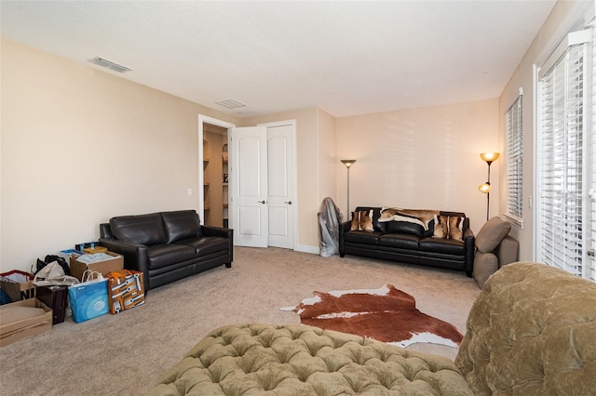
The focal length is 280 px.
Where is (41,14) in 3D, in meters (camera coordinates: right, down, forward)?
(-2.16, -1.55, 2.31)

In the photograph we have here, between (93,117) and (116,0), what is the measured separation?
1751mm

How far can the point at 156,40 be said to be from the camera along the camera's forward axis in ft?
8.83

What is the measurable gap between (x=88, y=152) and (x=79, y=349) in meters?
2.27

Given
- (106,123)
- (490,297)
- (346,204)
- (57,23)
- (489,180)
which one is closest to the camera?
(490,297)

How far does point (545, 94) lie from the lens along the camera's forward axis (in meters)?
2.49

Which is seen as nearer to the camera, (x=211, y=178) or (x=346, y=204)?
(x=346, y=204)

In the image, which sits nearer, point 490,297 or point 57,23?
point 490,297

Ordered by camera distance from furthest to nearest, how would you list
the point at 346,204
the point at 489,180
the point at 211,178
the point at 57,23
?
the point at 211,178
the point at 346,204
the point at 489,180
the point at 57,23

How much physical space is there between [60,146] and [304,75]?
2.96 m

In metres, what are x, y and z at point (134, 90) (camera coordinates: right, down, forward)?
(-2.25, -1.48, 3.80)

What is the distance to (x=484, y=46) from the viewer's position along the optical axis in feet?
9.21

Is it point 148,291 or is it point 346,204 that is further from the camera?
point 346,204

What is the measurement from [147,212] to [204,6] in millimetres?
2884

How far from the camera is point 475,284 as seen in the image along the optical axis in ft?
11.5

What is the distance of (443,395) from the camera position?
101 centimetres

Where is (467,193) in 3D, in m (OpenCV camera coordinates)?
(2.85, -0.07, 4.64)

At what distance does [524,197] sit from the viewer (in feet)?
9.72

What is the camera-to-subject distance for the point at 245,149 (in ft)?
17.9

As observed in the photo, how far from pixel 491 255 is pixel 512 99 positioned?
2.00 metres

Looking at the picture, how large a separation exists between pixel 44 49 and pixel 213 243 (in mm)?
2822

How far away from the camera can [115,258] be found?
291 centimetres

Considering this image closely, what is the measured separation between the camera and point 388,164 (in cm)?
525
